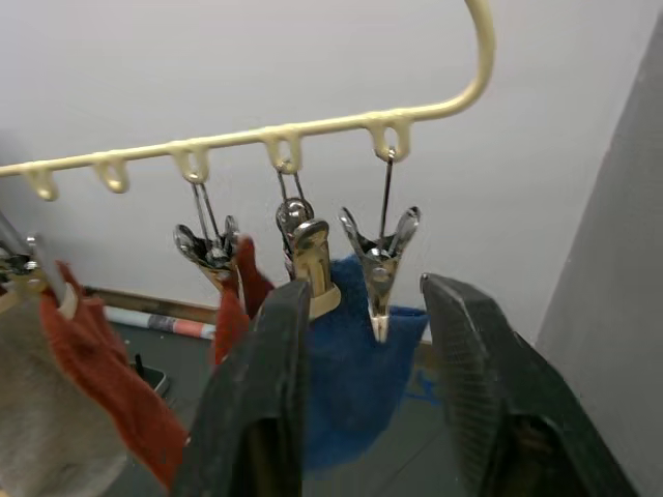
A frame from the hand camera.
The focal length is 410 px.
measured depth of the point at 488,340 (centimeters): 7.2
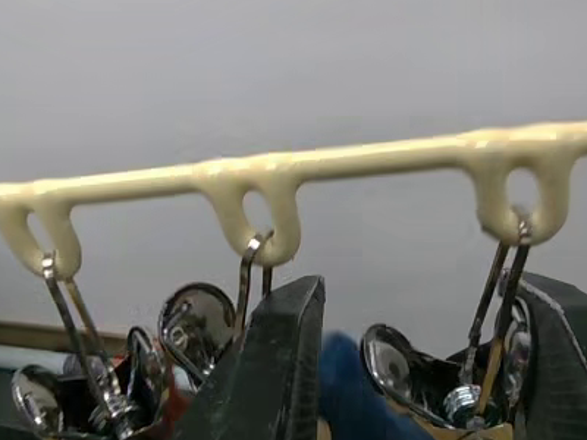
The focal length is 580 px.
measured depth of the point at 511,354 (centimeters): 8.7
